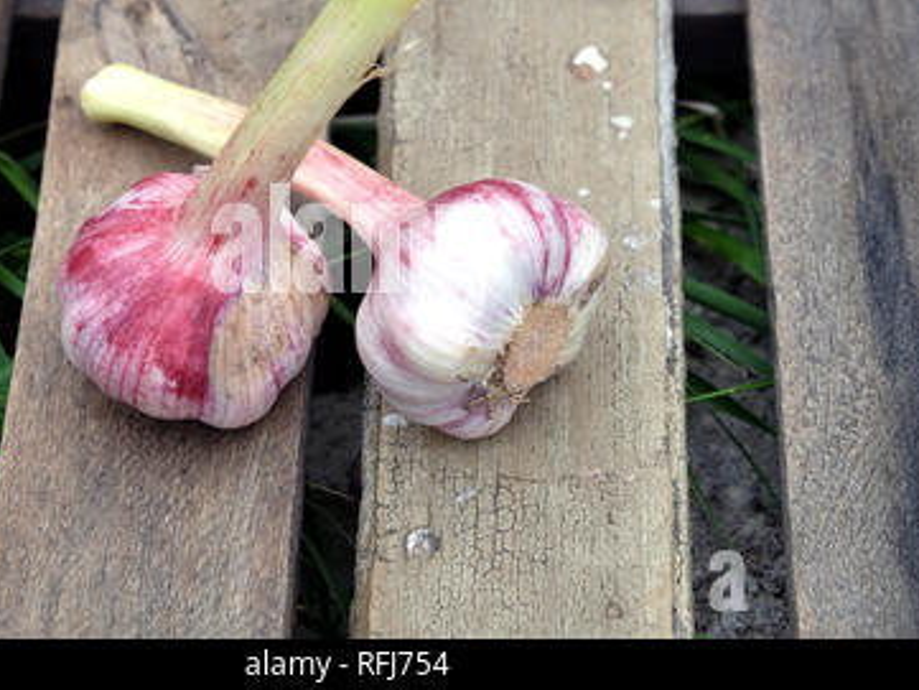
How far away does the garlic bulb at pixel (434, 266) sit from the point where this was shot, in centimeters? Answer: It's 39.9 cm away.
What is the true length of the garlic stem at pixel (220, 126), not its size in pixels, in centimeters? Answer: About 7.4 cm, I think.
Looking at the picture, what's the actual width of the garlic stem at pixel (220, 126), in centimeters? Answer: Probably around 1.1 cm.
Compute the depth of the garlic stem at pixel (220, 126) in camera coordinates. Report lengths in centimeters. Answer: About 45.6 cm from the camera.
